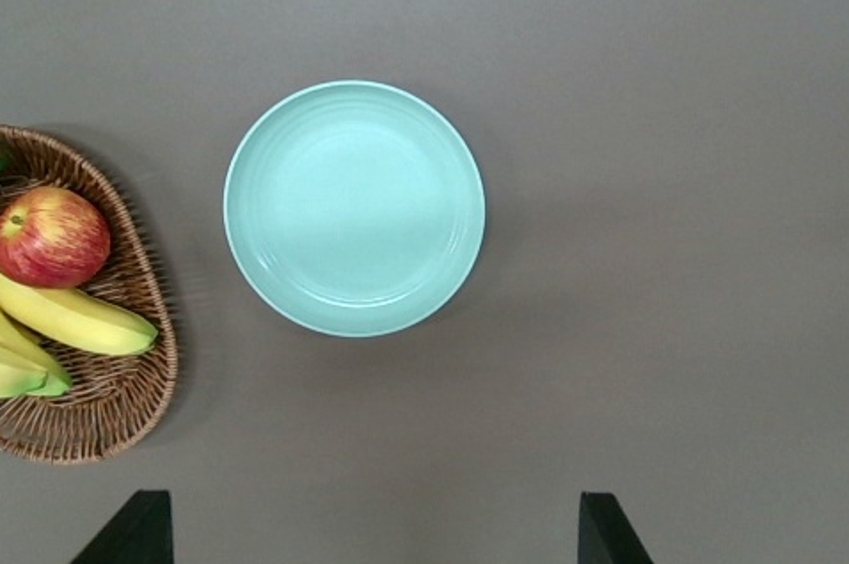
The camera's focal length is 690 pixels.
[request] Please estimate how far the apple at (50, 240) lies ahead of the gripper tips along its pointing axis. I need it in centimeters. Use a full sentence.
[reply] The approach depth from the fingertips to the apple at (50, 240) is about 31.4 cm.
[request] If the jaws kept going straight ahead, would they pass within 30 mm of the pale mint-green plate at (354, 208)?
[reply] no
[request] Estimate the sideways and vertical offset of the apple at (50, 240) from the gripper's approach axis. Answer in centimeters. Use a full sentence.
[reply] The sideways and vertical offset from the gripper's axis to the apple at (50, 240) is 24.7 cm to the left and 4.0 cm up.
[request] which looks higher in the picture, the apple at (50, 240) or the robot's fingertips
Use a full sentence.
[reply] In the picture, the apple at (50, 240) appears higher than the robot's fingertips.
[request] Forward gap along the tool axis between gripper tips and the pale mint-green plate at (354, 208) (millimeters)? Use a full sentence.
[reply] In the pointing direction, the distance still to close between the jaws and the pale mint-green plate at (354, 208) is 382 mm.
